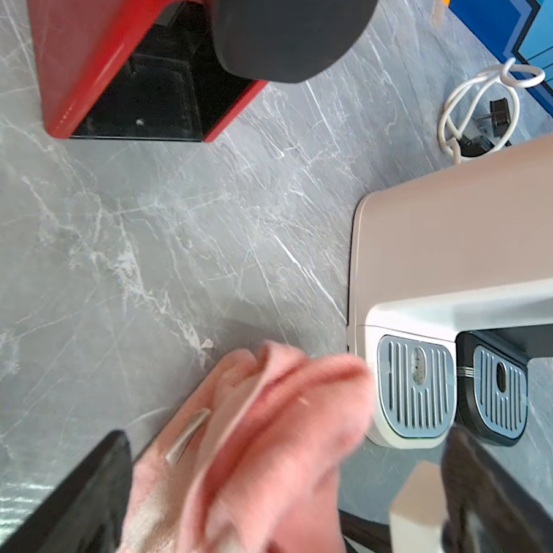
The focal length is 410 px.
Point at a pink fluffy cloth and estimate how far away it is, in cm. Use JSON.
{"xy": [236, 477], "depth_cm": 19.3}
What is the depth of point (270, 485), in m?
0.189
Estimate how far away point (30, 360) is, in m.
0.205
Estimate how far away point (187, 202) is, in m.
0.277
